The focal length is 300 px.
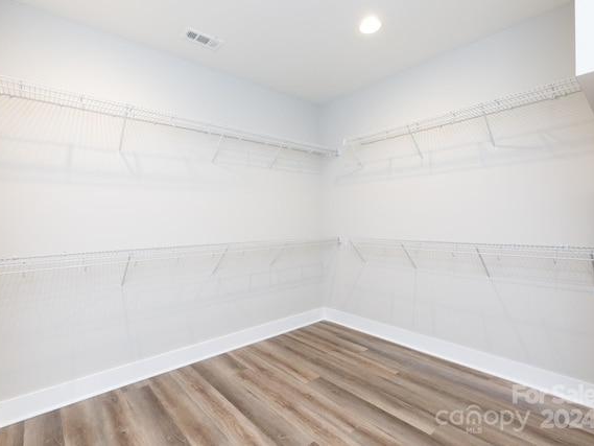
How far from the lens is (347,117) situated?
10.8 feet

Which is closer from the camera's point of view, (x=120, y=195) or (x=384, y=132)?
(x=120, y=195)

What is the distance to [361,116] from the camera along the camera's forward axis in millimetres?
3156

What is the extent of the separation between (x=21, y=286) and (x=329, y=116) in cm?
310

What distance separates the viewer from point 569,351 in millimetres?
2002

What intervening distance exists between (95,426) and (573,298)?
298cm

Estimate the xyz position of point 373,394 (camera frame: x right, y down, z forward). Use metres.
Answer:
(0.50, 1.12, 2.02)

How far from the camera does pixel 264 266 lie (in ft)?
9.95

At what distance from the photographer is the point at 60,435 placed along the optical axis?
5.27ft

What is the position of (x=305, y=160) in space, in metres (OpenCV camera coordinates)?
(0.09, -0.70, 3.42)

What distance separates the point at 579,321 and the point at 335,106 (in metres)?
2.76

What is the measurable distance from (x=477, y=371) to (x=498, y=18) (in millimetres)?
2489

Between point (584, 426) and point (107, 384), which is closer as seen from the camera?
point (584, 426)

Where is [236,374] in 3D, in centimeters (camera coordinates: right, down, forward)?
(-46, 114, 228)

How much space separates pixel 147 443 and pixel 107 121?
2.01m

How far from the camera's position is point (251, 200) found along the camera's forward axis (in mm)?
2919

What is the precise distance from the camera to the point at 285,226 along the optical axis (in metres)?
3.21

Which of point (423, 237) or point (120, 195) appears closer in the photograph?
point (120, 195)

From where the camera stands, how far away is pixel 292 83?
9.84ft

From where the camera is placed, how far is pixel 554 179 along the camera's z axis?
6.73 ft

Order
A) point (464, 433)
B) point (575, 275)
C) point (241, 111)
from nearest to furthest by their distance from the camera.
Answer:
point (464, 433), point (575, 275), point (241, 111)

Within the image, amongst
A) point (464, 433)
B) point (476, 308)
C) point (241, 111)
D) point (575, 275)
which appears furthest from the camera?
point (241, 111)

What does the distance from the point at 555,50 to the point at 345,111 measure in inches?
68.4
